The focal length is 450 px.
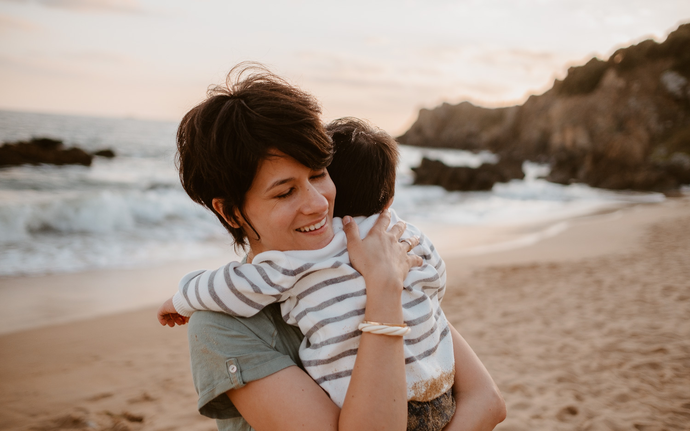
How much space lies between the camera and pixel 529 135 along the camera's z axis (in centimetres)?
5153

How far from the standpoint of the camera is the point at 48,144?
71.7 feet

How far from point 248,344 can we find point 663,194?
23.7 metres

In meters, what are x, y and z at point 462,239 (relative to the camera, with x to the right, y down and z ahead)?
(2.78, 0.58, 10.78)

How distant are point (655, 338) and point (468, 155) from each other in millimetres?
54082

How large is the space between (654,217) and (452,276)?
9.11 metres

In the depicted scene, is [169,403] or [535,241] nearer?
[169,403]

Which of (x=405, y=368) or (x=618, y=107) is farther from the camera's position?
(x=618, y=107)

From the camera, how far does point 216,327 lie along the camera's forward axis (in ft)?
4.27

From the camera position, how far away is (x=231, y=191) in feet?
4.48

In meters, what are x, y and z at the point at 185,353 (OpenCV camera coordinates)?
(-1.72, 1.49, 4.90)

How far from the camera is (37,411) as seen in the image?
372cm

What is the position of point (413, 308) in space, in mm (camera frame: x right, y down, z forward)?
(219, 296, 1450)

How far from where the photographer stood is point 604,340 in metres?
5.01

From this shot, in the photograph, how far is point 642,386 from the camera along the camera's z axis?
13.1 ft

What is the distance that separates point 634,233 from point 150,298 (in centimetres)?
1077

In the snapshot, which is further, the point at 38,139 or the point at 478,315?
the point at 38,139

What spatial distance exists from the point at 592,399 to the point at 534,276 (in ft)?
13.1

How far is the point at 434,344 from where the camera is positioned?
4.86ft

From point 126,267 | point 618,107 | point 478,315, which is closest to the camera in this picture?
point 478,315

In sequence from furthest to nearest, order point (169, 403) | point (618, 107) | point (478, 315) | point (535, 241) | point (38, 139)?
point (618, 107), point (38, 139), point (535, 241), point (478, 315), point (169, 403)

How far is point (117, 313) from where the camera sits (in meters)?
5.67

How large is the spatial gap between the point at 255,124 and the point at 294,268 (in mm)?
431
